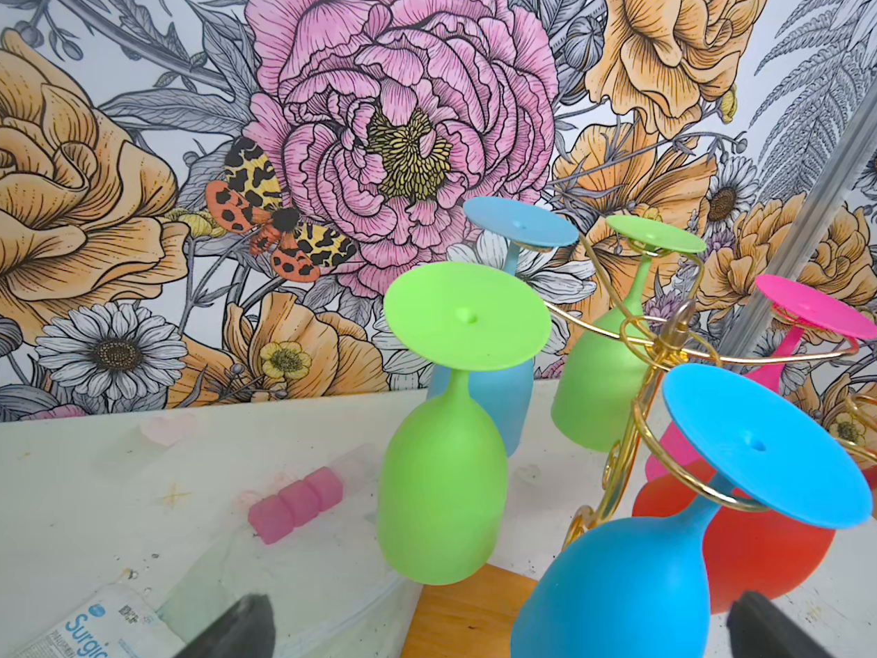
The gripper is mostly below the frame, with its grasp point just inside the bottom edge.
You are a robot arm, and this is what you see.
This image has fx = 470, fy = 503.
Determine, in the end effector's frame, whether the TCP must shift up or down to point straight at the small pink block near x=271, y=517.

down

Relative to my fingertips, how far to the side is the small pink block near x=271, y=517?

left by 230mm

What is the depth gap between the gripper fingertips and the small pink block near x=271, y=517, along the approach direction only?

284mm

